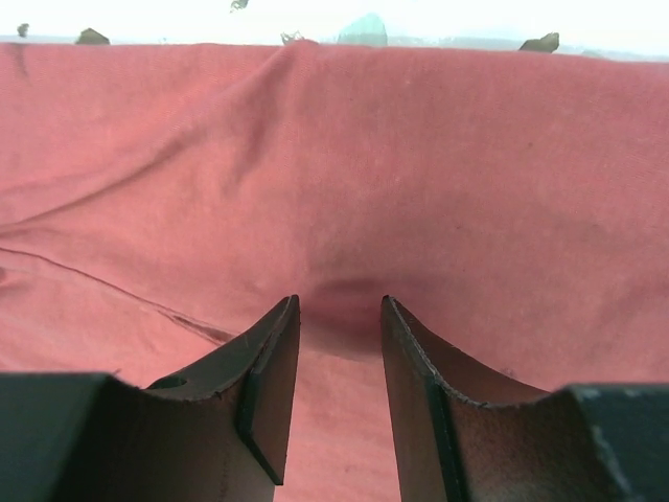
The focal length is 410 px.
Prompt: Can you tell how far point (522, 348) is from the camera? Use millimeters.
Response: 156 mm.

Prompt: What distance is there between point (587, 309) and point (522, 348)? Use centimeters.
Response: 2.8 cm.

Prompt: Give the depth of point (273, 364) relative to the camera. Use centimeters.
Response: 9.1 cm.

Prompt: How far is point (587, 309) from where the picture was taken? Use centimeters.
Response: 14.3 cm.

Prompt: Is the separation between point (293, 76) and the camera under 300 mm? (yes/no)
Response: Yes.

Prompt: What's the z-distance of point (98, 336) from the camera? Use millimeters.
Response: 216 mm.

